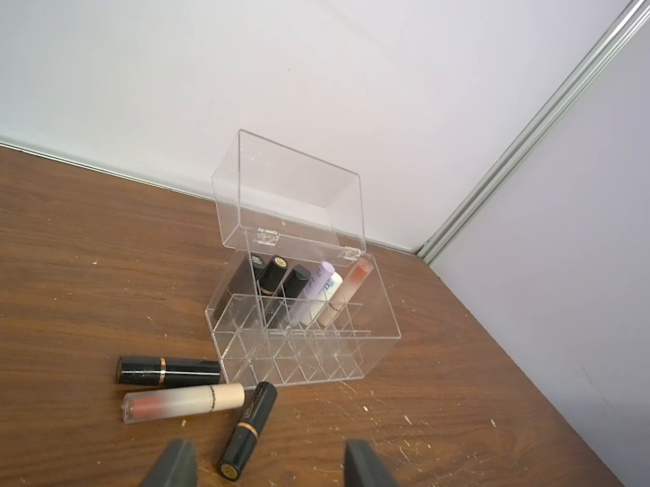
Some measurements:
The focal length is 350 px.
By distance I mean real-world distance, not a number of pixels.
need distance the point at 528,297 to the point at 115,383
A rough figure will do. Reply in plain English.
As the crow flies, the point at 528,297 to the point at 115,383 is 74 centimeters.
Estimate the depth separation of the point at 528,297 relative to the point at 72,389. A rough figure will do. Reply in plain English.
Measured from the camera, the point at 528,297 sits behind the point at 72,389 by 54 centimeters.
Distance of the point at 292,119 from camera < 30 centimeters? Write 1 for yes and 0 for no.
0
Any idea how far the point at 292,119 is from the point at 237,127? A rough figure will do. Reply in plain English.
The 3D distance between the point at 292,119 and the point at 237,127 comes to 9 centimeters.
